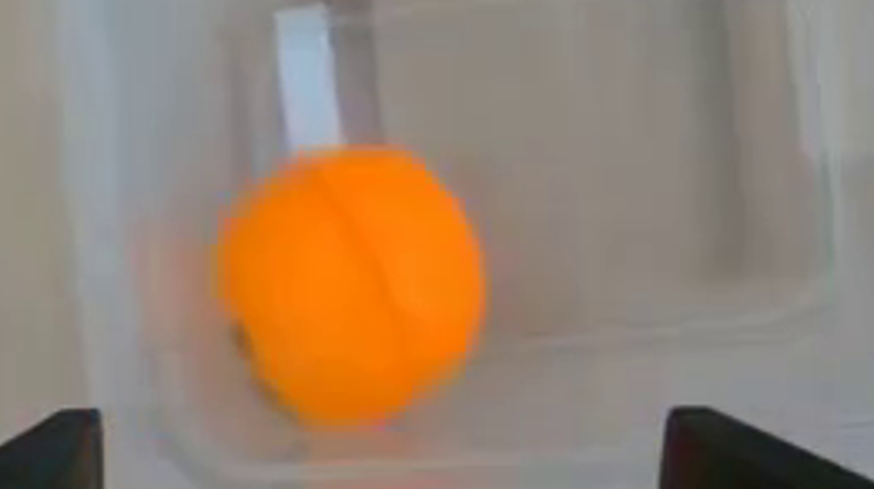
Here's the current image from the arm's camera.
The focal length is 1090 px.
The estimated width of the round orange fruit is 4.6 cm.
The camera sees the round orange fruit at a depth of 19.6 cm.
